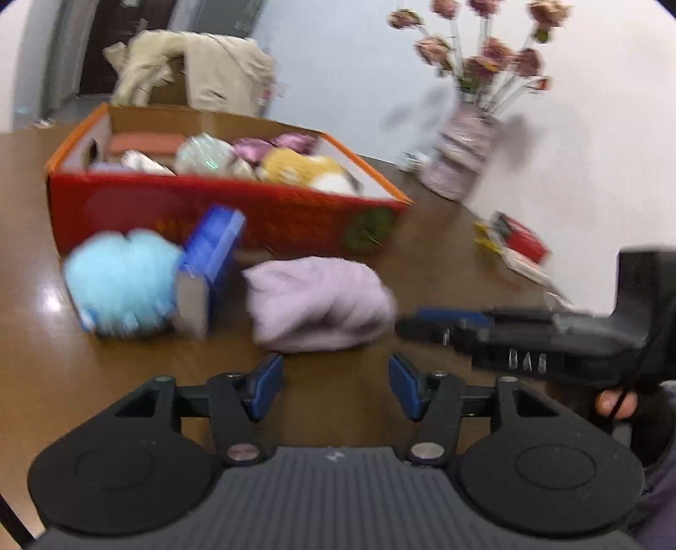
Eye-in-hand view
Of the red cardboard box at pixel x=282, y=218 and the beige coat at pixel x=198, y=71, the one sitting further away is the beige coat.
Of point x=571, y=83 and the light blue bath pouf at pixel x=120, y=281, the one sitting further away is point x=571, y=83.
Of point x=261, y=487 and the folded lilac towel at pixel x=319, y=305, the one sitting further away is the folded lilac towel at pixel x=319, y=305.
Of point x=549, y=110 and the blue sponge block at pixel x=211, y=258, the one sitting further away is point x=549, y=110.
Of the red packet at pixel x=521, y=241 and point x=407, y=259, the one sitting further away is the red packet at pixel x=521, y=241.
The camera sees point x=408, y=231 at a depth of 45.4 centimeters.
